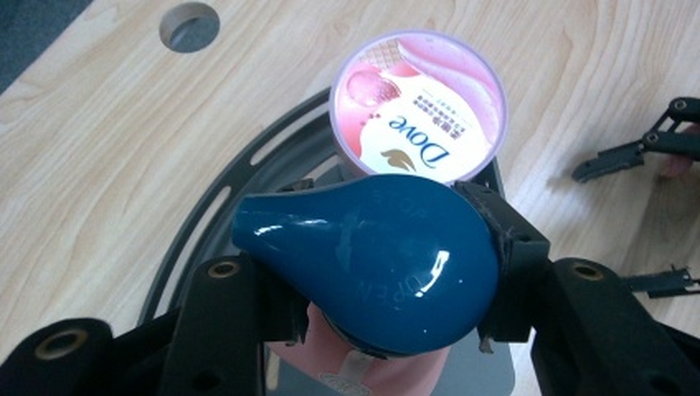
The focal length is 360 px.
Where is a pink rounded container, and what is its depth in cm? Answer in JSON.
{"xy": [418, 111], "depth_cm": 19.2}
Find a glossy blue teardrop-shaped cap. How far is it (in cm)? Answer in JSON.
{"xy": [377, 243], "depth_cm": 7.4}
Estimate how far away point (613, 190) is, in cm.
25.5
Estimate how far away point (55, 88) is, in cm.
28.0
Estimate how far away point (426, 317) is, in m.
0.073
